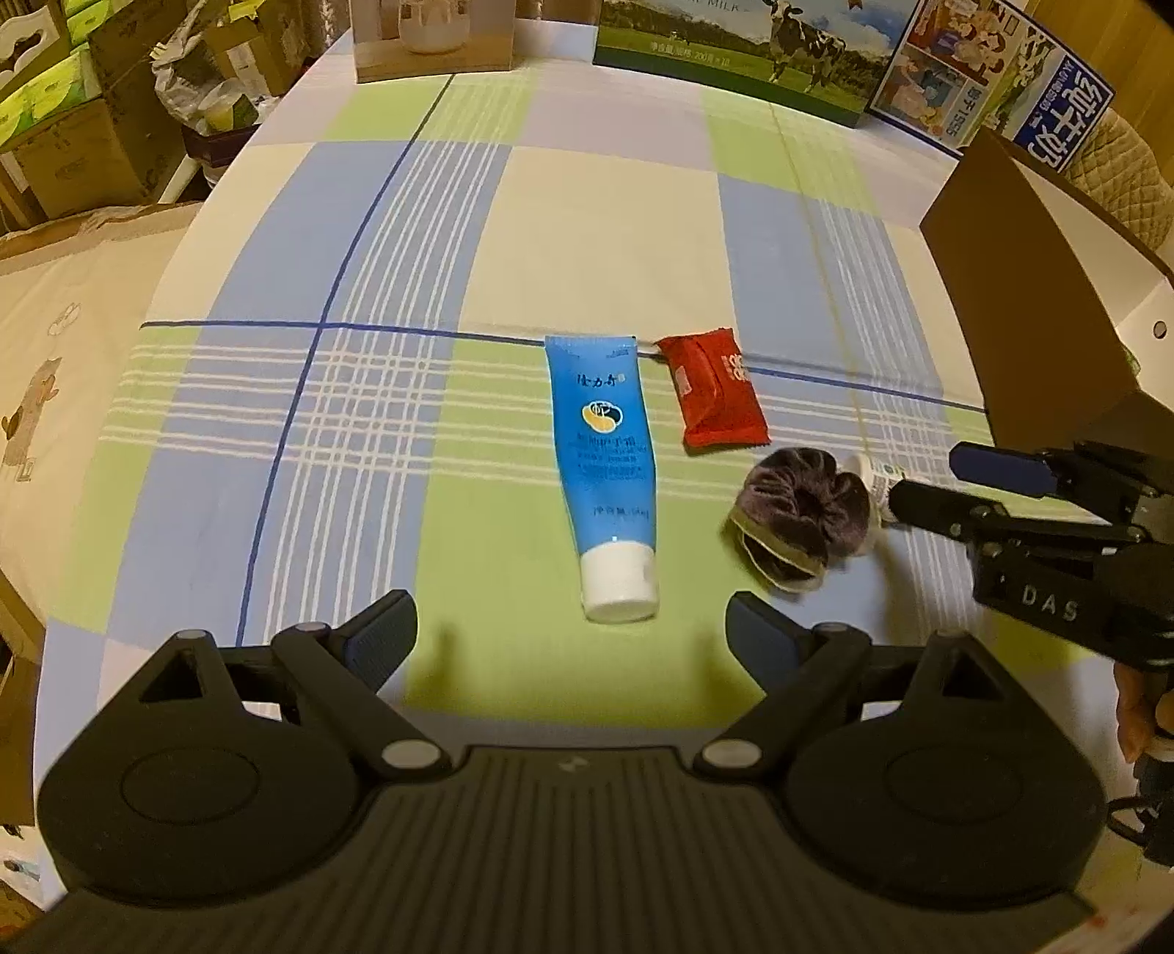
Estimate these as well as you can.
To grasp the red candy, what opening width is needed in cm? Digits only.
3.5
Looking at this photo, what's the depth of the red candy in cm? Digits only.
24.1
